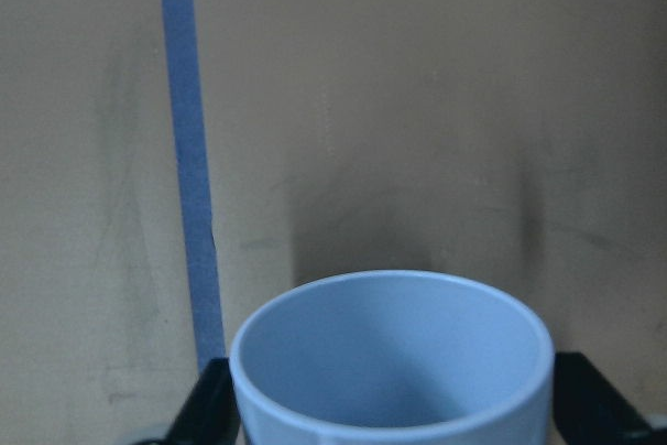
[INFO] lateral correction for the cup located at [370, 357]: left 0.7 cm
